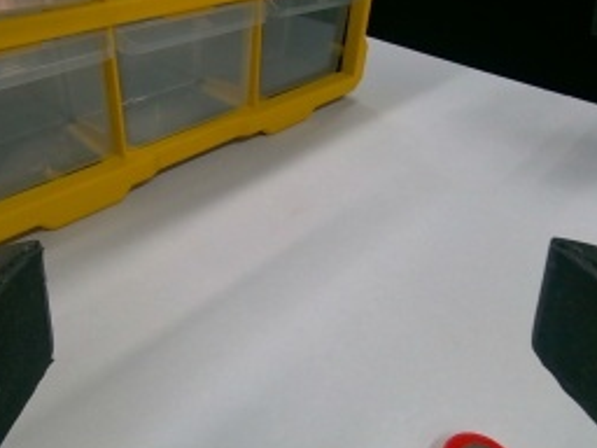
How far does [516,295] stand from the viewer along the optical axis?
0.960 feet

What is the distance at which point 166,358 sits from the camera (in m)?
0.227

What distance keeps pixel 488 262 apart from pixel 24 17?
0.930 feet

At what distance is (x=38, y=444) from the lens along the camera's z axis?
0.186 meters

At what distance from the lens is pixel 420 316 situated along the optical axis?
0.886 ft

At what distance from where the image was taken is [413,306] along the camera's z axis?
10.81 inches

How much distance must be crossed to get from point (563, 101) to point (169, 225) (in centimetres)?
42.8

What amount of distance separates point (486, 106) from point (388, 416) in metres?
0.374

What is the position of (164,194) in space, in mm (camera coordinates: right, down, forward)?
(-90, -19, 330)

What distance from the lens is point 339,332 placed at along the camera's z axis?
0.833 ft

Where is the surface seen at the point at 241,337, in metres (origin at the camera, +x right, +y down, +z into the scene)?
(-0.028, 0.055, 0.243)

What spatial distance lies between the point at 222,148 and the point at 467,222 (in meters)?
0.183

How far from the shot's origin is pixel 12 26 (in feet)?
0.740

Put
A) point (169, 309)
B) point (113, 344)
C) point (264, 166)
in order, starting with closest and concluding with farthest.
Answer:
point (113, 344), point (169, 309), point (264, 166)

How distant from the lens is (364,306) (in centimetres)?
27.0

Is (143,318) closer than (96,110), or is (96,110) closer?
(143,318)

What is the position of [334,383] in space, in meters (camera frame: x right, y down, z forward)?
(0.015, 0.071, 0.229)

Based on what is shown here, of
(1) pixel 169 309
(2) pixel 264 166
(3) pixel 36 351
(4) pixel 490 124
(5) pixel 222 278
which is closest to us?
(3) pixel 36 351

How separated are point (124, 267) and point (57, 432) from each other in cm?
10.0

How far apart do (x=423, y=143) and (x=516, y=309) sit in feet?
0.608

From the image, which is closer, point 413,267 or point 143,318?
point 143,318

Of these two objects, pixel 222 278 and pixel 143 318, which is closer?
pixel 143 318

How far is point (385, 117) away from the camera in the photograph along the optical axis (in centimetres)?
46.4
